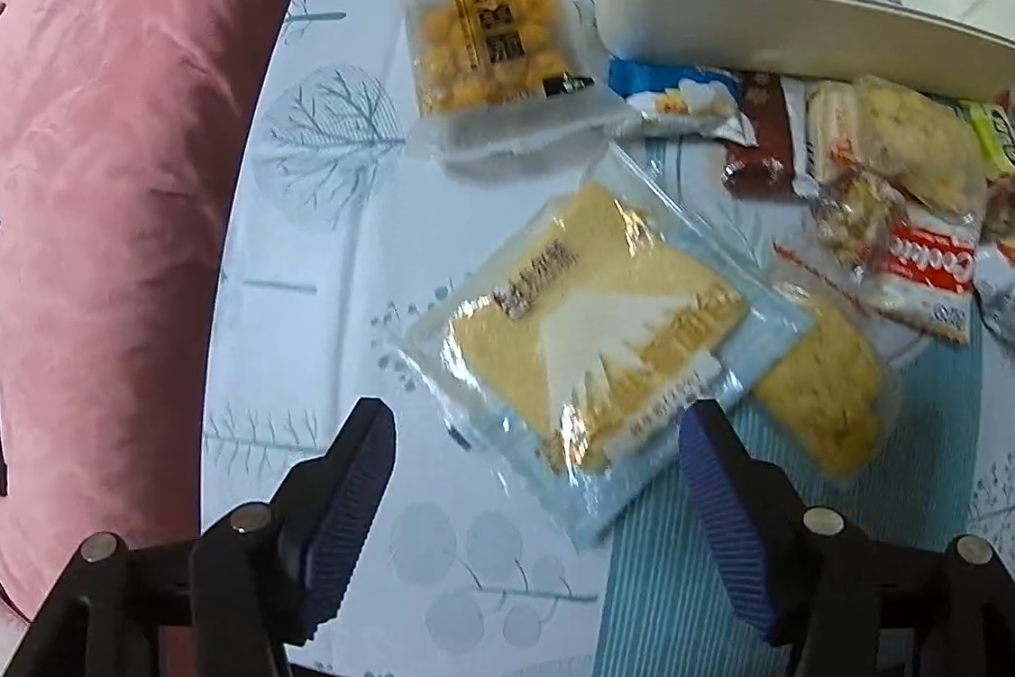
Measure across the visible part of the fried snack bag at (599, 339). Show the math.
True span ~ 15.1 cm
Edges: (484, 451), (709, 234)
Apparent span = sqrt((709 - 484)**2 + (451 - 234)**2) = 313 px
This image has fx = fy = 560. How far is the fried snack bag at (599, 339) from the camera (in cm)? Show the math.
Distance from the camera = focal length * true span / apparent span = 560 * 15.1 / 313 = 27.0 cm
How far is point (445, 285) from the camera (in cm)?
27.2
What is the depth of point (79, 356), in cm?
39.0
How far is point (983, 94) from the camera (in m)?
0.268
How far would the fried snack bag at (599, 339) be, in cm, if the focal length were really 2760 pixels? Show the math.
Distance from the camera = focal length * true span / apparent span = 2760 * 15.1 / 313 = 133.2 cm
